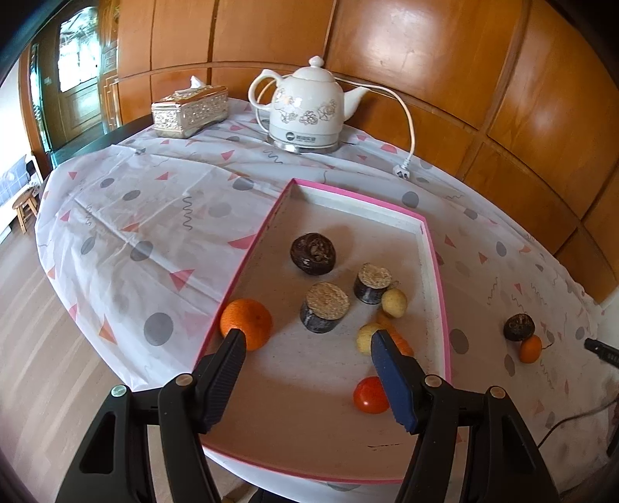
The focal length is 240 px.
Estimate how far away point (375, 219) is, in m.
0.300
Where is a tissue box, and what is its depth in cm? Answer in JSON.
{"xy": [190, 110], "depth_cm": 38.1}
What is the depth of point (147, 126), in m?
0.471
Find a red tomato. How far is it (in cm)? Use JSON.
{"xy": [370, 395], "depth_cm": 14.4}
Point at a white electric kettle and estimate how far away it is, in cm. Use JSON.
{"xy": [306, 108], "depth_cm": 34.5}
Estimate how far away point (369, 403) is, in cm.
14.1
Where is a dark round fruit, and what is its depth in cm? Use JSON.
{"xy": [313, 254], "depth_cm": 21.5}
